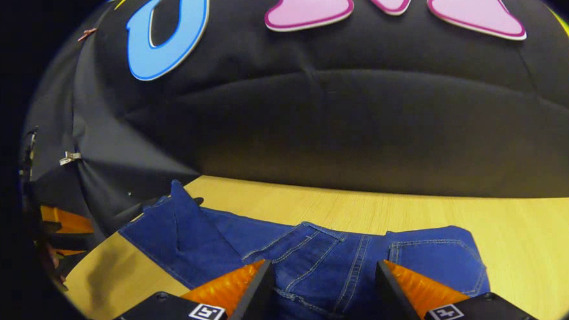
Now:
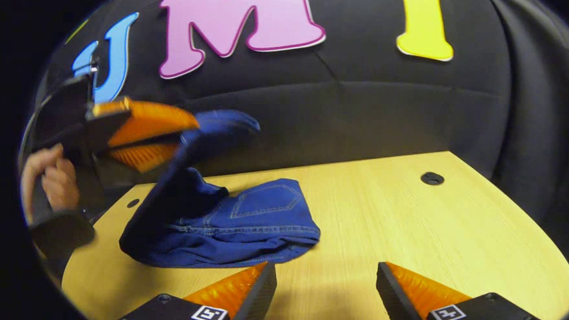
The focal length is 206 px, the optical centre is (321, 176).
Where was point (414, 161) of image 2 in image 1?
[560, 207]
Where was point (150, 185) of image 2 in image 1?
[224, 183]
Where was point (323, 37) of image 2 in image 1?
[524, 35]
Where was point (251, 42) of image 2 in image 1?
[435, 6]
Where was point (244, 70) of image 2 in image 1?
[418, 42]
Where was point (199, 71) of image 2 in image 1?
[342, 27]
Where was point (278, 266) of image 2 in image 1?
out of view
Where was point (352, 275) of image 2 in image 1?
out of view
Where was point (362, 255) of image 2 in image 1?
out of view
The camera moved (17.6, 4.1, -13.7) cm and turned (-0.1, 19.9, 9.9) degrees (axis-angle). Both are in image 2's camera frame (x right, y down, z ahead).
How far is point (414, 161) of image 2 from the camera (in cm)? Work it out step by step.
Same point in image 1: (560, 207)
Lens distortion: too large to triangulate
Depth by eye ≈ 47.7 cm
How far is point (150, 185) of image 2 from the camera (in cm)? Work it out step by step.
Same point in image 1: (224, 183)
Lens distortion: too large to triangulate
Depth by eye ≈ 50.5 cm
